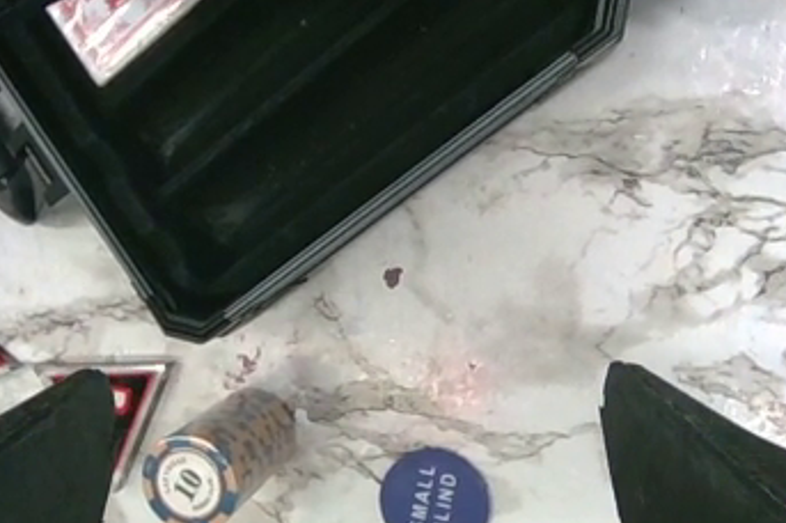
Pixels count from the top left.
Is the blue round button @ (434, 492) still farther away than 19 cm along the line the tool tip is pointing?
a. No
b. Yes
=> a
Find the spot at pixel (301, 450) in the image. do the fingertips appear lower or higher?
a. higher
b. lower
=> a
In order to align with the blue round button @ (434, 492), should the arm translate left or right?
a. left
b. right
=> b
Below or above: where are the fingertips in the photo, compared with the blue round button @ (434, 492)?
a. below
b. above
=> b
